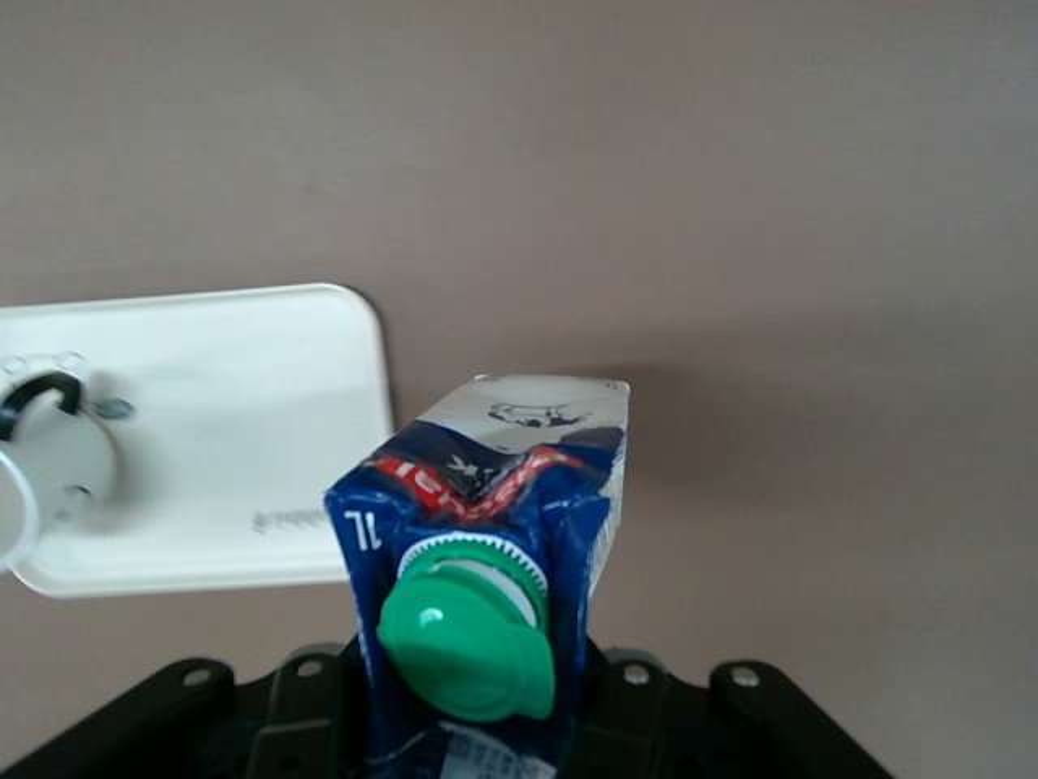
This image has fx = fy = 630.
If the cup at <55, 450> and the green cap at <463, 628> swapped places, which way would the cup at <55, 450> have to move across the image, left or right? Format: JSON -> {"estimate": "right"}
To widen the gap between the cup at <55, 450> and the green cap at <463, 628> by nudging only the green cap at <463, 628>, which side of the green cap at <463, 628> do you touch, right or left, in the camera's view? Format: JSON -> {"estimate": "left"}
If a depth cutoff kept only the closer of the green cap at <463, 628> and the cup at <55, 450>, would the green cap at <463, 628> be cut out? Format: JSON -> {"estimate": "no"}
